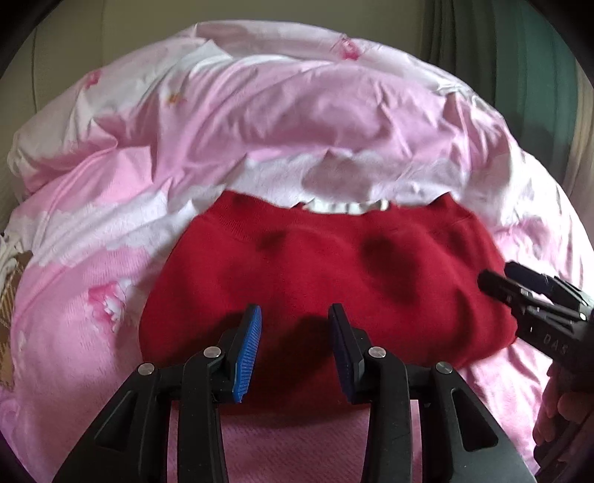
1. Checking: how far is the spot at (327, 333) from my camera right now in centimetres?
12.5 centimetres
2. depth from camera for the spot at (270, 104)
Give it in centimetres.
29.9 centimetres
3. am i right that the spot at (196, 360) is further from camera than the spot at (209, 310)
no
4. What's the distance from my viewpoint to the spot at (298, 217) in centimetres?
21.7 centimetres
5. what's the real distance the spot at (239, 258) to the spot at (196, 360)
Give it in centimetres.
10.2 centimetres
